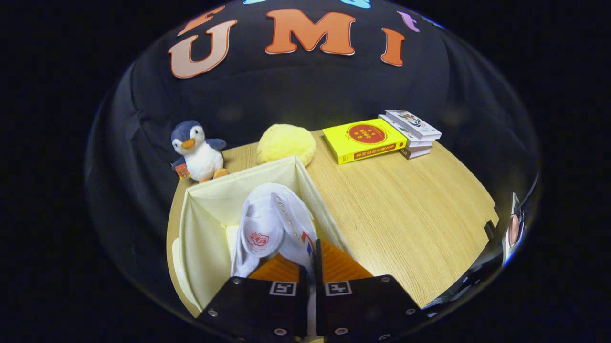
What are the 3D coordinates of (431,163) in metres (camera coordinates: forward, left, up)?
(0.466, -0.467, 0.065)

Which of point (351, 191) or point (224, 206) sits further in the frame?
point (351, 191)

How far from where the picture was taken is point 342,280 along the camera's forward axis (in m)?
0.074

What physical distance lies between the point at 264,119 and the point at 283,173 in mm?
497

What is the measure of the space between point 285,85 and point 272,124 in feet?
0.677

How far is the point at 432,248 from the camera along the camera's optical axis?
0.782 feet

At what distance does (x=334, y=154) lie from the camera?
477mm

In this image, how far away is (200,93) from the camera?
435 millimetres

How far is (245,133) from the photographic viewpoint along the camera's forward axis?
64.2 centimetres

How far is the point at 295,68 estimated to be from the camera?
464 millimetres

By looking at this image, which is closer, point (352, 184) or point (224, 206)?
point (224, 206)

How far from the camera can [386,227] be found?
0.307 m

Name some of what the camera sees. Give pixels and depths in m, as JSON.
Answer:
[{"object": "yellow book", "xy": [364, 139], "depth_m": 0.476}, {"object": "plush penguin", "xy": [198, 151], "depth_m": 0.374}, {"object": "round yellow cushion", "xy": [286, 144], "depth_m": 0.375}]

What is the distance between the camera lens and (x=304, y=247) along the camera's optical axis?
0.113 metres

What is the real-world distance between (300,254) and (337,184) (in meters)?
0.321

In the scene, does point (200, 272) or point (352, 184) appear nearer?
point (200, 272)

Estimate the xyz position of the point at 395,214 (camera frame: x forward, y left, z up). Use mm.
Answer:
(330, -208, -101)

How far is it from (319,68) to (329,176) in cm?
50.6
